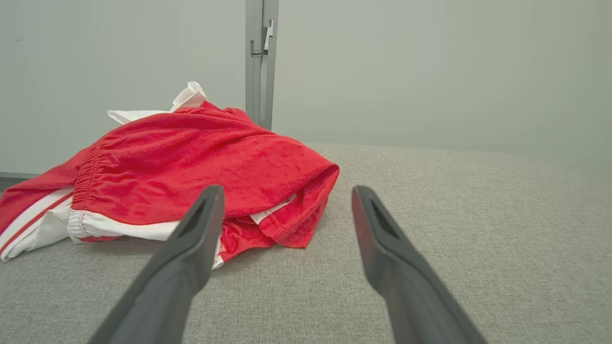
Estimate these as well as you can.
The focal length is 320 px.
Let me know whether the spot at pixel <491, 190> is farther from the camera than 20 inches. no
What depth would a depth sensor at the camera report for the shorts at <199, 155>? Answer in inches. around 11.4 inches
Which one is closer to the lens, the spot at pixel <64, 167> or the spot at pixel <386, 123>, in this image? the spot at pixel <64, 167>
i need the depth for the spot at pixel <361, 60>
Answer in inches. around 27.7 inches
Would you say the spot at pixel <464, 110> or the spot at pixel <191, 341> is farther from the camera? the spot at pixel <464, 110>
